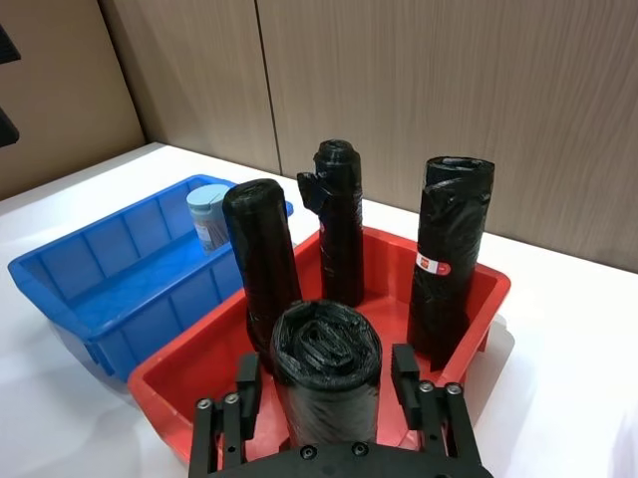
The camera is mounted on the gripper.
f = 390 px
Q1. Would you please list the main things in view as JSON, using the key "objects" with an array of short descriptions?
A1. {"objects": ["blue plastic bin", "red plastic bin", "small container with a light-blue lid", "four rolls of black plastic", "black gripper", "white table surface", "wood-look panels"]}

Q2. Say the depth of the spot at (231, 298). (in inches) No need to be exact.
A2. About 12 inches.

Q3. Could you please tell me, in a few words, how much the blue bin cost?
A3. Sorry, the photo can't show its price.

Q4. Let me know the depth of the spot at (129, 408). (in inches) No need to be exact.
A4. I'd say 13 inches.

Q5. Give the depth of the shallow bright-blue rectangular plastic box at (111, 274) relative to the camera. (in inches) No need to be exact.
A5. 18 inches.

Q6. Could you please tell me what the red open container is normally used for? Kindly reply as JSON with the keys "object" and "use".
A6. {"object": "red open container", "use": "holding and organising items"}

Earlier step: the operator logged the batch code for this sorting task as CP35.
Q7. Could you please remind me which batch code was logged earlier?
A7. The batch code logged earlier was CP35.

